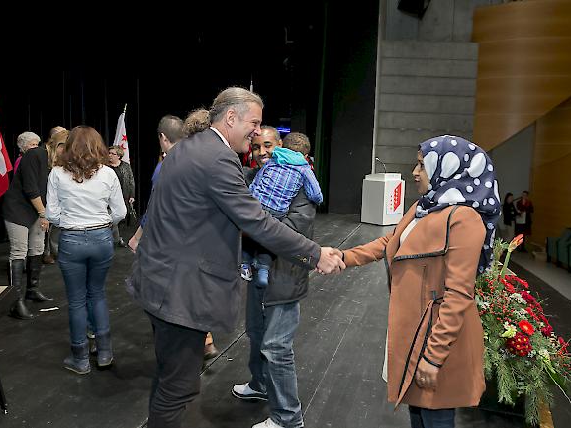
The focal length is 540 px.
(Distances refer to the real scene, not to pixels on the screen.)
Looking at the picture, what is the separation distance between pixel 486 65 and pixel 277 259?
1132 cm

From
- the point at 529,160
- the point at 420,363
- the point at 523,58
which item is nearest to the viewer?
the point at 420,363

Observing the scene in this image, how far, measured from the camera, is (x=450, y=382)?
1.58 m

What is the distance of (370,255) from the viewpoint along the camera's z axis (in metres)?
2.06

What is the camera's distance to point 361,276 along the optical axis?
5348 mm

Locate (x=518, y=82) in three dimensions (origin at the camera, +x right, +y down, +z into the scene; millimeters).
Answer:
(5030, -2847, 11825)

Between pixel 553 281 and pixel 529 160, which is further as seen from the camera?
pixel 529 160

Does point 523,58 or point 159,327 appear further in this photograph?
point 523,58

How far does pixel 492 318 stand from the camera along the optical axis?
8.11 feet

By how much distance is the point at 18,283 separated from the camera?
3794 mm

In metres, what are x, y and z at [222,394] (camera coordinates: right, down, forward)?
(-0.31, 0.89, 2.66)

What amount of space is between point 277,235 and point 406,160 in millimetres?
10770

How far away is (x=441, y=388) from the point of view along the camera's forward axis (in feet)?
5.21

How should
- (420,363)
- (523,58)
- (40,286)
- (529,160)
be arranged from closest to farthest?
1. (420,363)
2. (40,286)
3. (523,58)
4. (529,160)

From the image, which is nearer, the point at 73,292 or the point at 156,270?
the point at 156,270

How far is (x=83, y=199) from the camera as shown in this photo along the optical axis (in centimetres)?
266

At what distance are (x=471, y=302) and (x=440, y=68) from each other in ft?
37.2

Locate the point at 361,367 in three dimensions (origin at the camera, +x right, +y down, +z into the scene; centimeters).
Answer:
(43, 88, 311)

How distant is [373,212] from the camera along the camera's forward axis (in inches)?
348

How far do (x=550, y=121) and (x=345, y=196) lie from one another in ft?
20.4

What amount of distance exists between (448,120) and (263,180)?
10.8m

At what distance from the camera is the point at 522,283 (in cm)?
269

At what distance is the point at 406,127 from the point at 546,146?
13.6 feet
